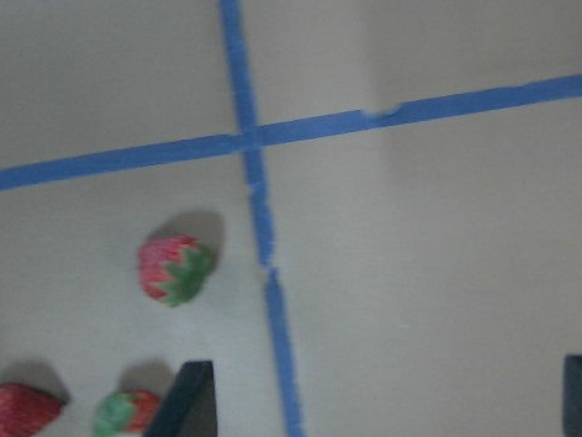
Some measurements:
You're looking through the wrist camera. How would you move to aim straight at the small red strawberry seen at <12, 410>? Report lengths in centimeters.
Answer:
Left 16.9 centimeters, down 6.9 centimeters.
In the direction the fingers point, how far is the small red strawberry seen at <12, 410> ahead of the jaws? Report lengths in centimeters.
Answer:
10.0 centimeters.
